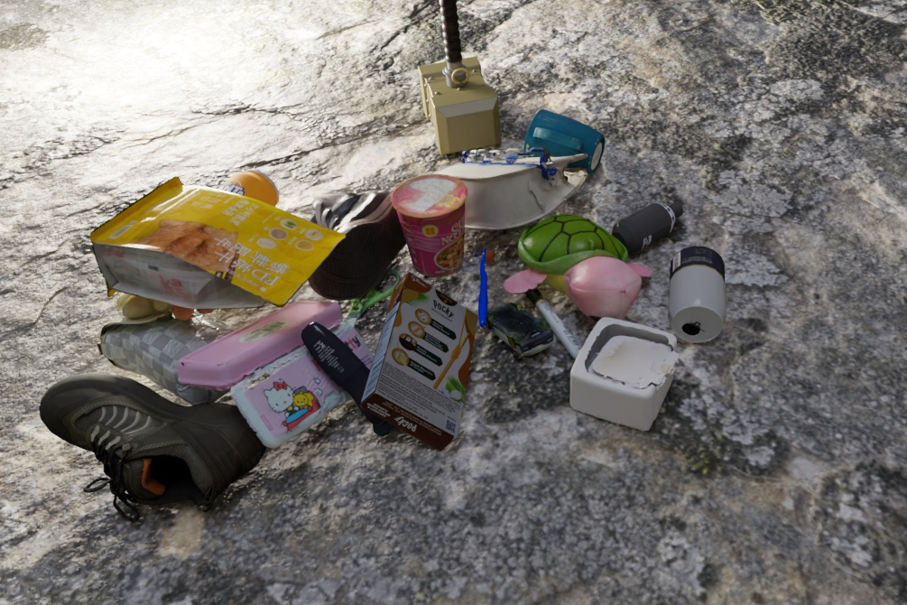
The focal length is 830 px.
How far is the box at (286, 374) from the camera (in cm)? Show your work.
Opposite edges: (185, 385), (337, 303)
Physical size ~ 18.4 cm
Size in the image = sqrt((337 - 185)**2 + (385 - 303)**2) = 173 px
Depth = focal length * physical size / size in the image = 830 * 18.4 / 173 = 88.3 cm
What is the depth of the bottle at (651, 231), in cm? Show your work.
Opposite edges: (621, 242), (682, 204)
Physical size ~ 9.5 cm
Size in the image = sqrt((682 - 621)**2 + (242 - 204)**2) = 72 px
Depth = focal length * physical size / size in the image = 830 * 9.5 / 72 = 109.5 cm
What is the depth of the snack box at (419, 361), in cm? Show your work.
Opposite edges: (443, 292), (402, 431)
Physical size ~ 15.8 cm
Size in the image = sqrt((443 - 402)**2 + (431 - 292)**2) = 145 px
Depth = focal length * physical size / size in the image = 830 * 15.8 / 145 = 90.4 cm
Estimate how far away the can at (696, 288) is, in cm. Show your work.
Opposite edges: (696, 246), (696, 343)
Physical size ~ 11.4 cm
Size in the image = 343 - 246 = 97 px
Depth = focal length * physical size / size in the image = 830 * 11.4 / 97 = 97.5 cm
